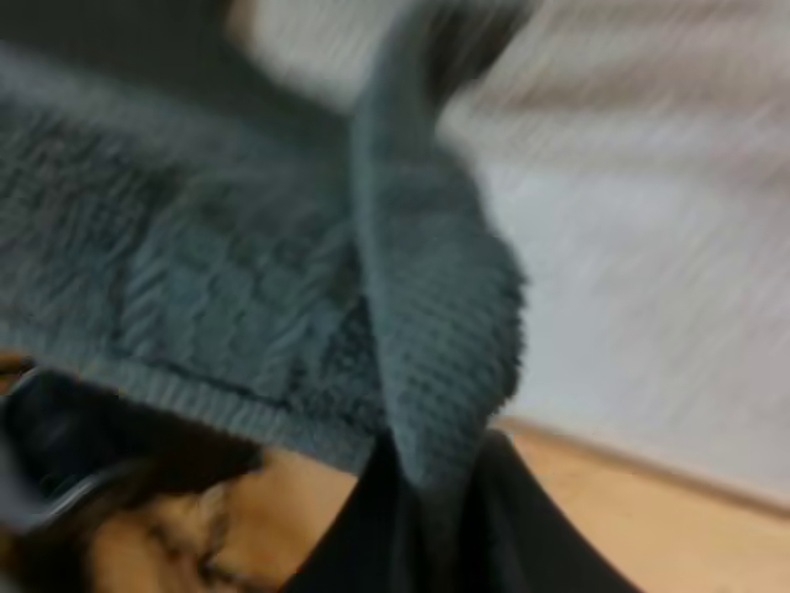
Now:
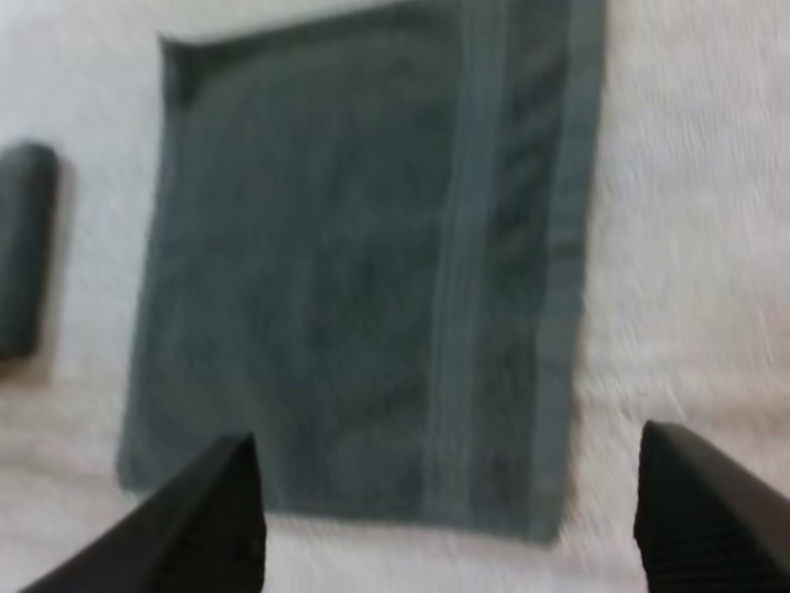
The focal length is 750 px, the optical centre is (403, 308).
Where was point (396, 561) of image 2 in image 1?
[707, 189]
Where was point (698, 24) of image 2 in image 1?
out of view
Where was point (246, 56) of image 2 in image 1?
out of view
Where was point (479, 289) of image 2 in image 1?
out of view
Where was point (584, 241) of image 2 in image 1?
out of view
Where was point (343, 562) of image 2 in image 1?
[638, 194]
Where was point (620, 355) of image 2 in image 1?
out of view
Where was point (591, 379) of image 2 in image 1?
out of view
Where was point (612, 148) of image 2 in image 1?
out of view
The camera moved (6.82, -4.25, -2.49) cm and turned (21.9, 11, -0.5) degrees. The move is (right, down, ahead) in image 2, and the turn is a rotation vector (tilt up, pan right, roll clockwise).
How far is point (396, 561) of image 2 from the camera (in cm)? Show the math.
Same point in image 1: (707, 189)
Lens distortion: small
Corrected for the turn = (707, 189) rotated by (-21.9, -11, 0.5) degrees = (551, 481)
Parallax in x = 551 − 396 = 155 px
Pixels from centre = 551 − 403 = 148 px
Depth = (focal length × move right − pixels from centre × move ahead) / parallax = (750 × 6.82 − 148 × (-2.49)) / 155 = (5115 − (-368.52)) / 155 = 5483.52 / 155 = 35.4 cm
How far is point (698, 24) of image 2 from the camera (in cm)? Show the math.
Same point in image 1: out of view, so can't triangulate
Estimated depth ≈ 34.1 cm
